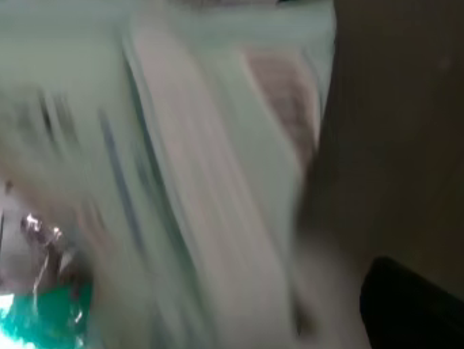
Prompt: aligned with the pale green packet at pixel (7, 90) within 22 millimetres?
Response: No.

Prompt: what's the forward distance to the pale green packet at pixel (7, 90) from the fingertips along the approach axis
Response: 8 millimetres.

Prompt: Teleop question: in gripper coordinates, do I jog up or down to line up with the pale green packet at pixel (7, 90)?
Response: Up.

